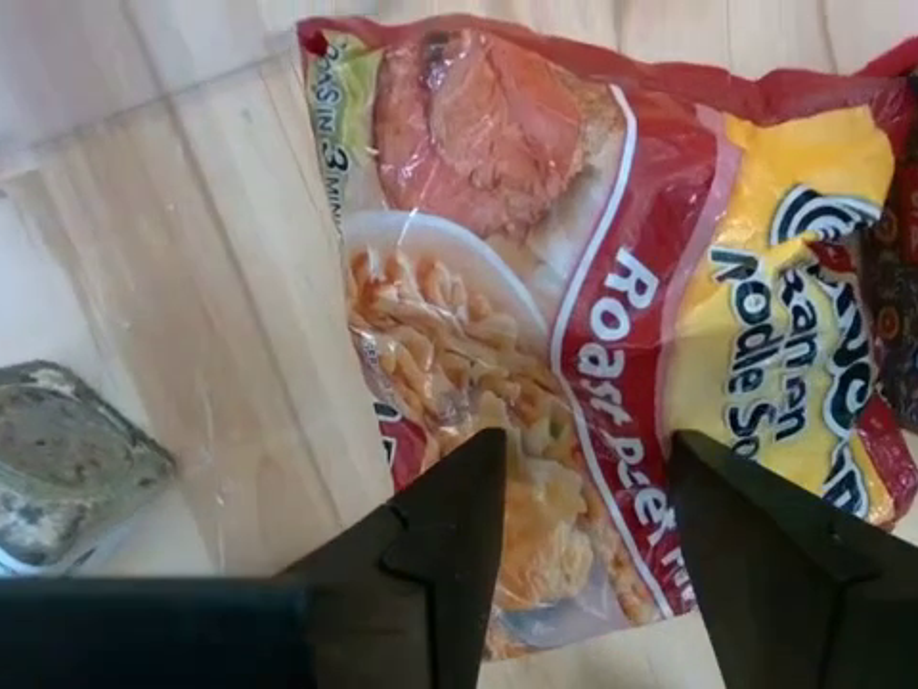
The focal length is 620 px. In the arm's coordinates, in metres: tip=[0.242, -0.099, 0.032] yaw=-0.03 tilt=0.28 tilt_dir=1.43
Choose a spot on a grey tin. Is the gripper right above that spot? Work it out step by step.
Grey tin: at (23, 450)
Going straight down, the gripper lands at: (592, 452)
Error right in the picture ≈ -0.115 m
Error up in the picture ≈ -0.004 m
Picture right, in the arm's axes = (cos(yaw), sin(yaw)) = (cos(-0.03), sin(-0.03)) = (1.000, -0.030)
Picture up, in the arm's axes = (-sin(yaw), cos(yaw)) = (0.030, 1.000)
Move = error right · picture right + error up · picture up = -0.115 · (1.000, -0.030) + (-0.004) · (0.030, 1.000) = (-0.115, -0.001) m
Goal = tip + move = (0.242, -0.099) + (-0.115, -0.001) = (0.127, -0.100) m
Distance to move = √((-0.115)² + (-0.001)²) = 0.115 m
Lined up (within 0.02 m)? 0.115 ≥ 0.02, so no
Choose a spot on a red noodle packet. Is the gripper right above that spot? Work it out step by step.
Red noodle packet: at (590, 328)
Going straight down, the gripper lands at: (592, 452)
Error right in the picture ≈ -0.002 m
Error up in the picture ≈ 0.022 m
Picture right, in the arm's axes = (cos(yaw), sin(yaw)) = (cos(-0.03), sin(-0.03)) = (1.000, -0.030)
Picture up, in the arm's axes = (-sin(yaw), cos(yaw)) = (0.030, 1.000)
Move = error right · picture right + error up · picture up = -0.002 · (1.000, -0.030) + 0.022 · (0.030, 1.000) = (-0.001, 0.022) m
Goal = tip + move = (0.242, -0.099) + (-0.001, 0.022) = (0.241, -0.077) m
Distance to move = √((-0.001)² + 0.022²) = 0.022 m
Lined up (within 0.02 m)? 0.022 ≥ 0.02, so no
